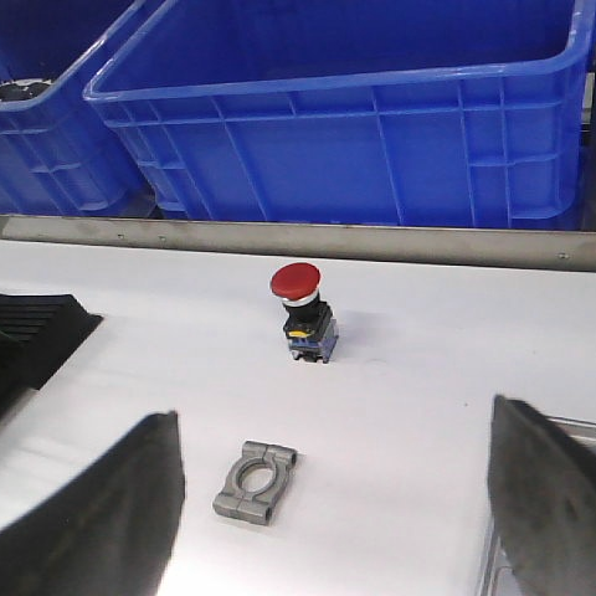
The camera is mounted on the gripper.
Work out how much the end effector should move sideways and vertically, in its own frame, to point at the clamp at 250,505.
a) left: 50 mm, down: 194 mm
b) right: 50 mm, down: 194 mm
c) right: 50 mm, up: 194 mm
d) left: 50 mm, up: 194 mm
a) left: 50 mm, down: 194 mm
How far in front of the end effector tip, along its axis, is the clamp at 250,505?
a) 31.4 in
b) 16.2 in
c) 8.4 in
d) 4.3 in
c) 8.4 in
